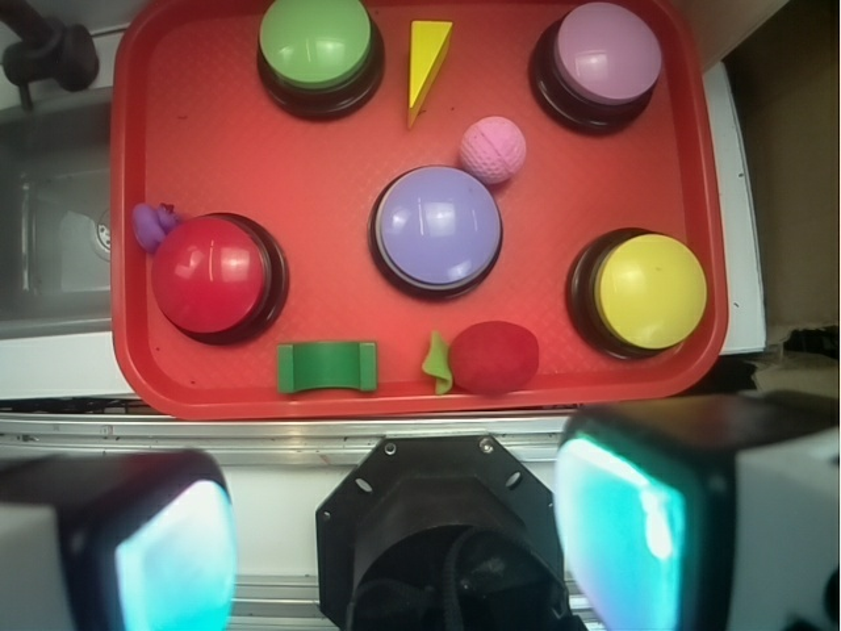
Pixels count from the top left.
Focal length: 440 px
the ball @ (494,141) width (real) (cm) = 4.0
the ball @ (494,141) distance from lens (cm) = 26.2
